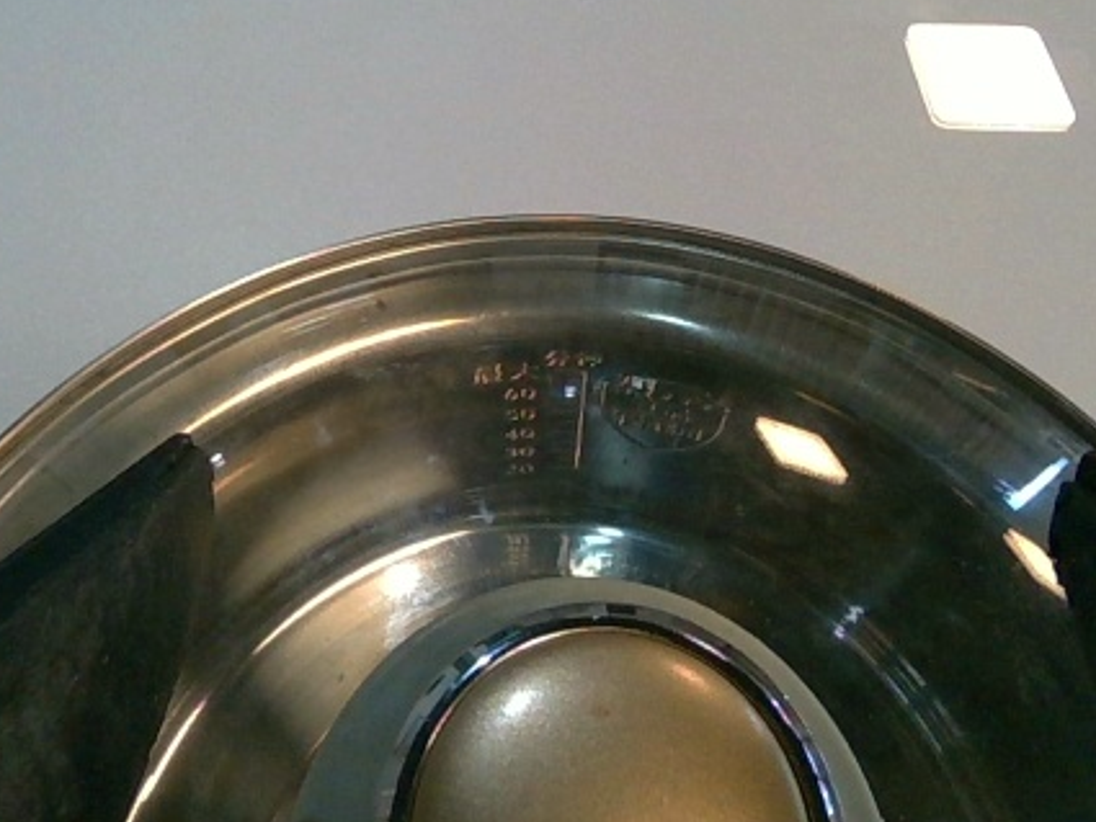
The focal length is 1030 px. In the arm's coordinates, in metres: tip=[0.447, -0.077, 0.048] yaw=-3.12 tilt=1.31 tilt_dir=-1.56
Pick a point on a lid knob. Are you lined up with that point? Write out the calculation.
Lid knob: at (607, 764)
Going straight down, the gripper lands: below the image
Gap right in the image: about -0.001 m
Gap up in the image: about -0.022 m (measured parallel to the ground, though from here the point appears above the landing spot)
Image right, in the arm's axes = (cos(yaw), sin(yaw)) = (cos(-3.12), sin(-3.12)) = (-1.000, -0.022)
Image up, in the arm's axes = (-sin(yaw), cos(yaw)) = (0.022, -1.000)
Move = gap right * image right + gap up * image up = -0.001 * (-1.000, -0.022) + (-0.022) * (0.022, -1.000) = (0.001, 0.022) m
Target = tip + move = (0.447, -0.077) + (0.001, 0.022) = (0.448, -0.055) m
Length of the move = sqrt(0.001^2 + 0.022^2) = 0.022 m
Lined up (within 0.02 m)? 0.022 >= 0.02, so no
